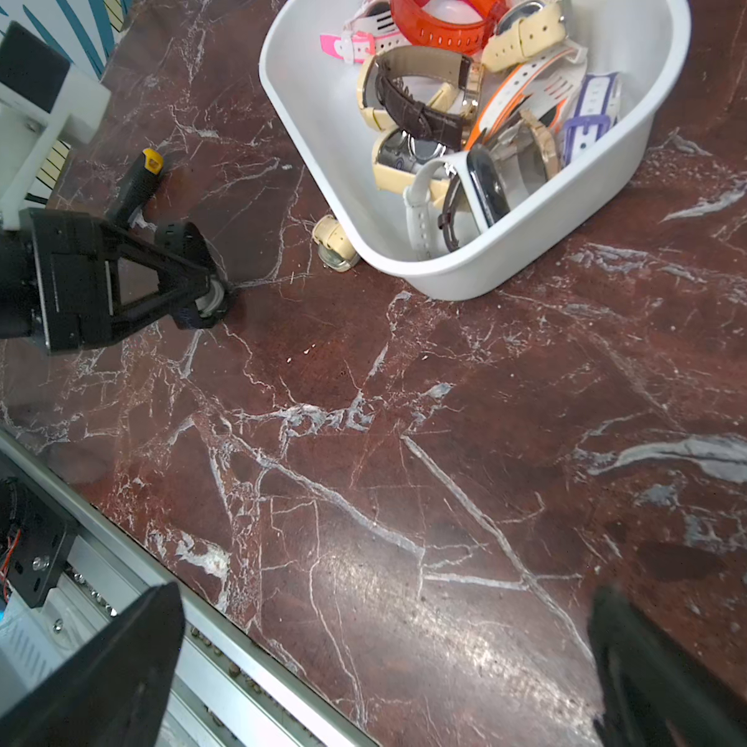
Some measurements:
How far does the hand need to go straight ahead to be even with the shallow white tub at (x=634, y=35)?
approx. 174 mm
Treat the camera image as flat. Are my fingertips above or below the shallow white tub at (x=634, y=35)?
below
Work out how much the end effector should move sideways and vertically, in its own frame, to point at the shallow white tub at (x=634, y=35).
right 117 mm; up 129 mm
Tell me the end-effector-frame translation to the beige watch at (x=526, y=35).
right 70 mm; up 131 mm; forward 186 mm
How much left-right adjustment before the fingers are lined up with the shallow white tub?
right 117 mm
